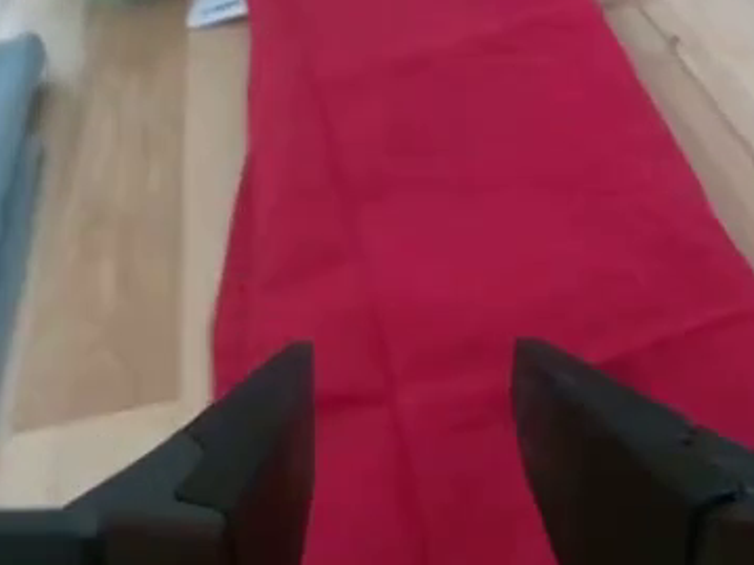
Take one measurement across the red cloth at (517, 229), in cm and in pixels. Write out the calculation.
Physical span ≈ 13.3 cm
Endpoints: (214, 357), (683, 160)
Span in pixels = √((683 - 214)² + (357 - 160)²) = 509 px
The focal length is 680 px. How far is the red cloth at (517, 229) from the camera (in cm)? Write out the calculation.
Distance from the camera = focal length × physical span / span in pixels = 680 × 13.3 / 509 = 17.8 cm
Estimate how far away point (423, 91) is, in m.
0.211
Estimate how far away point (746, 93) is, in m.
0.201
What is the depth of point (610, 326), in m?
0.154
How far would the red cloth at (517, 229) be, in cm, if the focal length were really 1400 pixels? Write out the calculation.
Distance from the camera = focal length × physical span / span in pixels = 1400 × 13.3 / 509 = 36.6 cm
